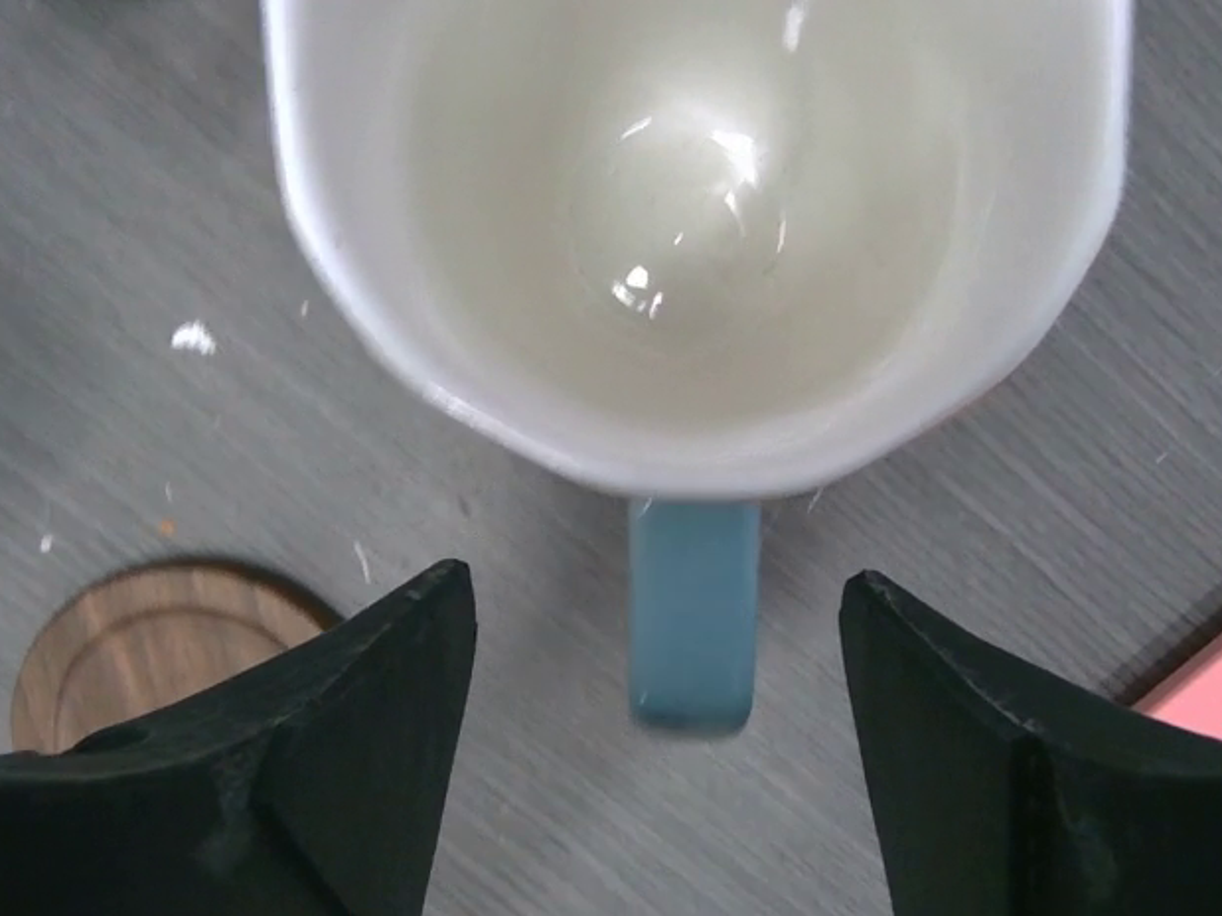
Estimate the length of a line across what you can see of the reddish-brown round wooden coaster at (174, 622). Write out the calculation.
True span ≈ 7.1 cm
Opposite edges: (13, 696), (280, 580)
Apparent span = √((280 - 13)² + (696 - 580)²) = 291 px
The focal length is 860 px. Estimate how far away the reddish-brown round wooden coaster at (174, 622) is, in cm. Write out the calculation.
Distance from the camera = focal length · true span / apparent span = 860 · 7.1 / 291 = 21.0 cm
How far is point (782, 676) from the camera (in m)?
0.214
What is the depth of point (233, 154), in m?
0.194
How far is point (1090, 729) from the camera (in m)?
0.077
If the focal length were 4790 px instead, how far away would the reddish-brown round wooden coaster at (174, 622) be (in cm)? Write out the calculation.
Distance from the camera = focal length · true span / apparent span = 4790 · 7.1 / 291 = 116.9 cm
